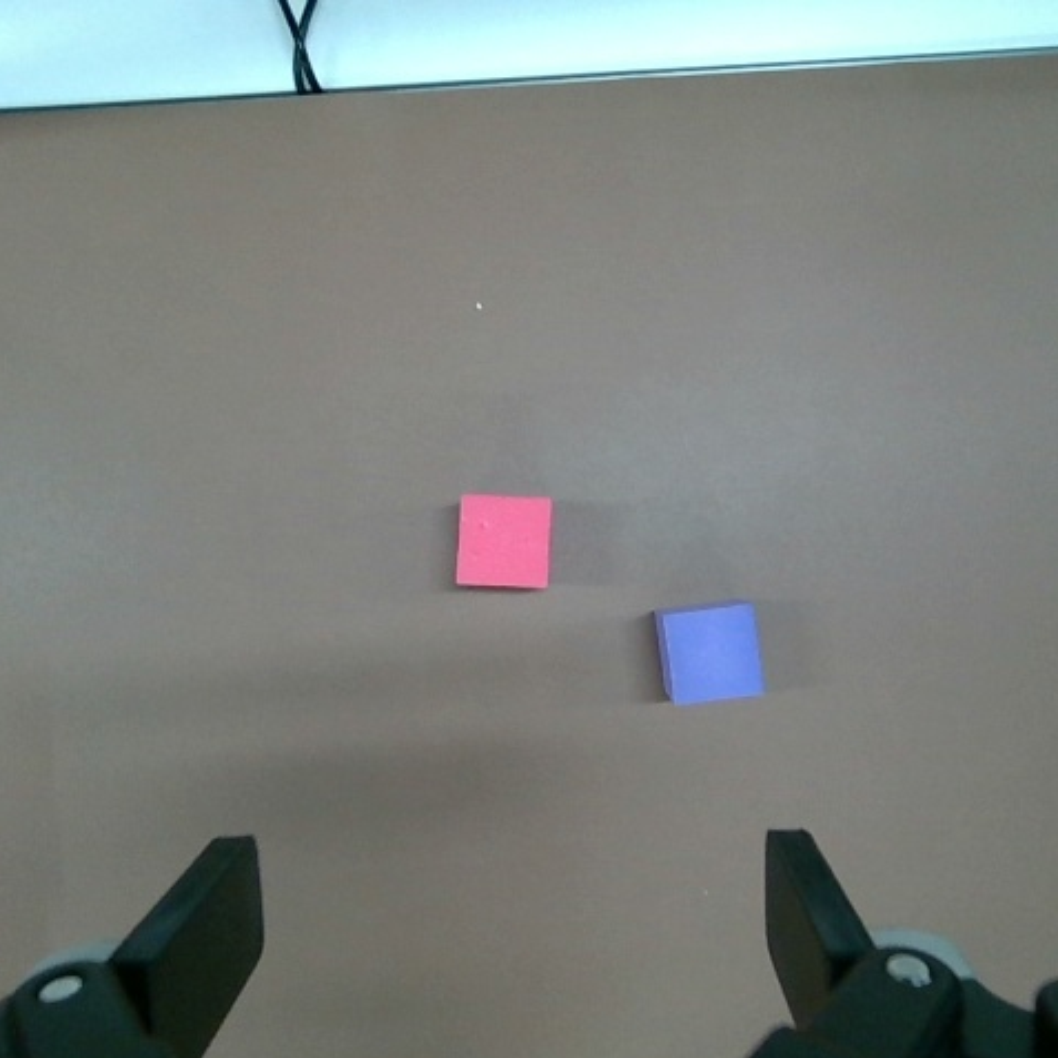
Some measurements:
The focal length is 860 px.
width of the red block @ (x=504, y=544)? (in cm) I'd put it at 6.0 centimeters.
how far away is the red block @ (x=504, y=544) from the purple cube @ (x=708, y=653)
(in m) Around 0.150 meters.
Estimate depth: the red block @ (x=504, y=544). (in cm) Somewhere near 55.9 centimeters.
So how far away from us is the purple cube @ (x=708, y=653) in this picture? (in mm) 558 millimeters or so.
